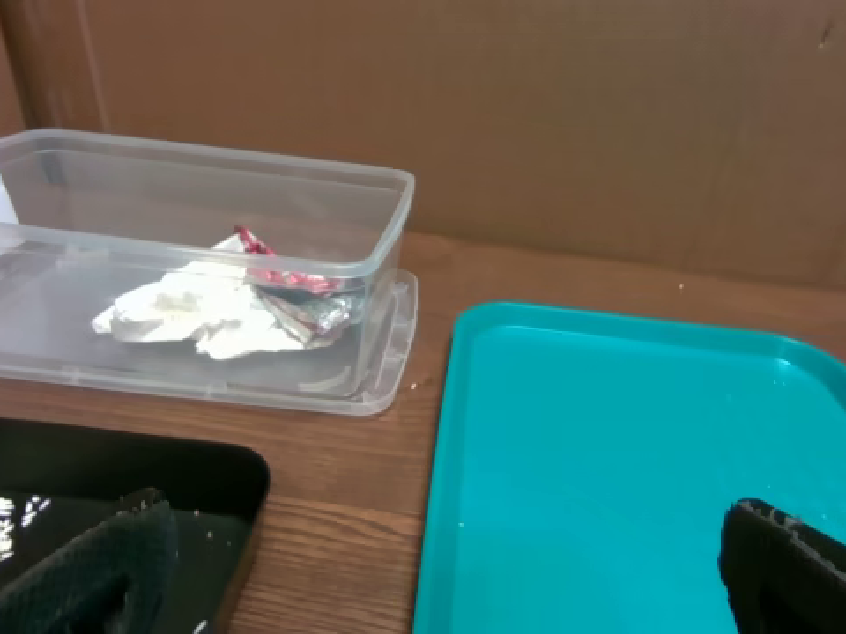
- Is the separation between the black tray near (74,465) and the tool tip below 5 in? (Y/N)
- N
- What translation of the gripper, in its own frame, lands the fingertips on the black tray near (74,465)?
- Go 18.1 cm to the left, 11.1 cm down and 14.3 cm forward.
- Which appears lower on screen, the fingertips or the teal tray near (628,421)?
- The fingertips are lower in the picture.
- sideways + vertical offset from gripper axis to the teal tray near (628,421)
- The in-plane displacement from the gripper axis to the teal tray near (628,421) amounts to 11.6 cm to the right and 15.5 cm down.
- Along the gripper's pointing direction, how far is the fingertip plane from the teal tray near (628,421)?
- About 23.9 cm.
